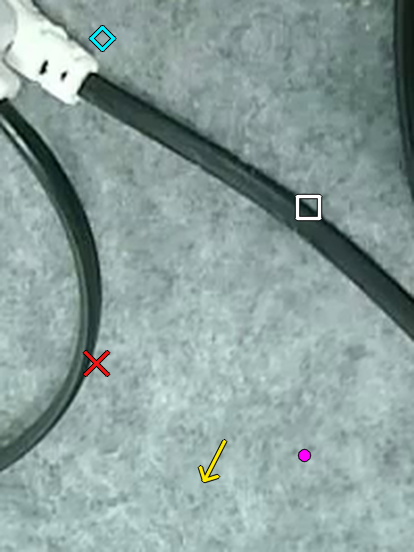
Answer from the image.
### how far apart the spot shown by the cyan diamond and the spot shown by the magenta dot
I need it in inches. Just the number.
3.3

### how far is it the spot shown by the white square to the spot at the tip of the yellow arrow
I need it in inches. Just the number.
2.4

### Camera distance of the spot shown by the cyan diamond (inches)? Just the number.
6.5

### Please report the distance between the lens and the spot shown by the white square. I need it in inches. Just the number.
6.4

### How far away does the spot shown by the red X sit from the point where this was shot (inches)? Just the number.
7.4

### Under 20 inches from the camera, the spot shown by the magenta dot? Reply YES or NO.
YES

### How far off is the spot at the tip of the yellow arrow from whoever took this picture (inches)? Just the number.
7.5

